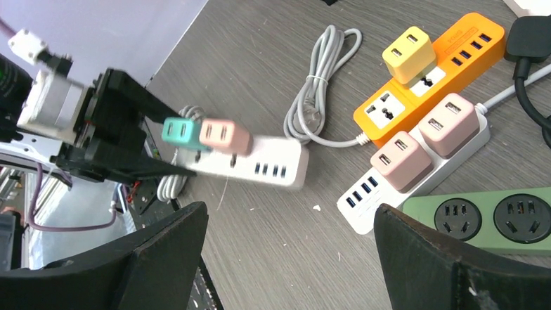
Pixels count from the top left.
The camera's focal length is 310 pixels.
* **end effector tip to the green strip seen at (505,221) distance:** 7 inches
